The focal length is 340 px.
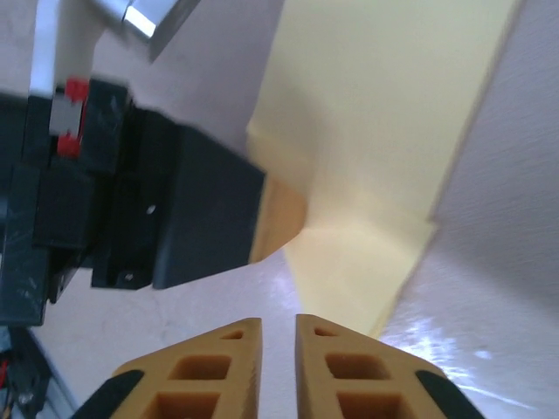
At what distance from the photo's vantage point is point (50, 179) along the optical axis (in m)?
0.081

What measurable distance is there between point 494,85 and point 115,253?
0.143 metres

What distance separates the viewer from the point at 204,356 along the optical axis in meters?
0.072

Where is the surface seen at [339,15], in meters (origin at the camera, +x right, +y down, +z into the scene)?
(0.027, -0.084, 0.150)

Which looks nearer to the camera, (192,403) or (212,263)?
(192,403)

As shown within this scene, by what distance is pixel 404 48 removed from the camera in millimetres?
134

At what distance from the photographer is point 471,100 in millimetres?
122

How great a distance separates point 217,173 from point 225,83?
0.296 feet

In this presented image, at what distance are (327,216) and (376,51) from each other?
2.84 inches

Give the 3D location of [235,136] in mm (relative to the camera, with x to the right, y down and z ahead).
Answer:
(-23, -38, 186)

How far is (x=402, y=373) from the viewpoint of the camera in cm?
6.3

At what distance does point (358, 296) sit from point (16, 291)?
0.120 metres

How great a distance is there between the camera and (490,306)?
0.120 meters

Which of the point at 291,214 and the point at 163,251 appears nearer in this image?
the point at 163,251

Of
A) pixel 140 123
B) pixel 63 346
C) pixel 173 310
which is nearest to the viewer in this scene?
pixel 140 123

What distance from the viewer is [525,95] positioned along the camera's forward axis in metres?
0.113

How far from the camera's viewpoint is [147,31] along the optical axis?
0.111 metres
